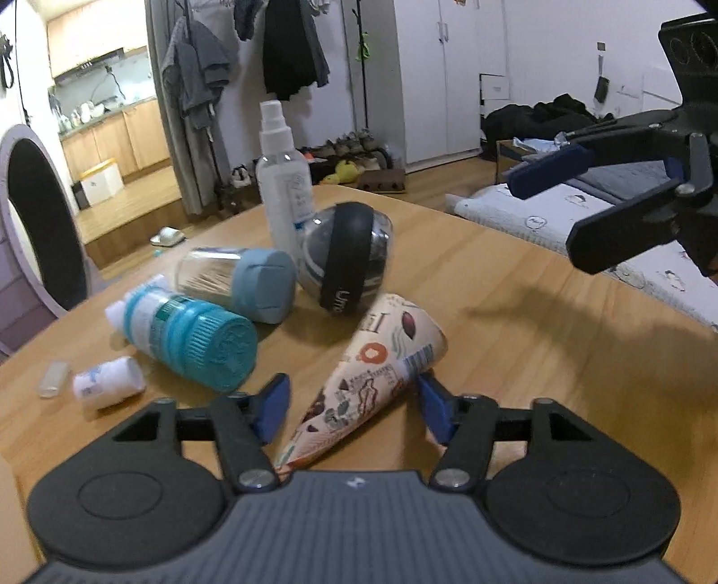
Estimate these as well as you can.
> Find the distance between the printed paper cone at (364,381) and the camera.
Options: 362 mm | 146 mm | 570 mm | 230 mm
146 mm
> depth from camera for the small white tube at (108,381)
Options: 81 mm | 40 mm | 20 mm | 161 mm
161 mm
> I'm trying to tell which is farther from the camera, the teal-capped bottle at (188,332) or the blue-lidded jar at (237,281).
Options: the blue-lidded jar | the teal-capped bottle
the blue-lidded jar
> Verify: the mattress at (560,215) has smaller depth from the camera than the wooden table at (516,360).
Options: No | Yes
No
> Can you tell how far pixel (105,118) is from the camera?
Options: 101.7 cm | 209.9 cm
209.9 cm
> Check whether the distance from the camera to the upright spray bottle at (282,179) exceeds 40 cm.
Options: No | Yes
No
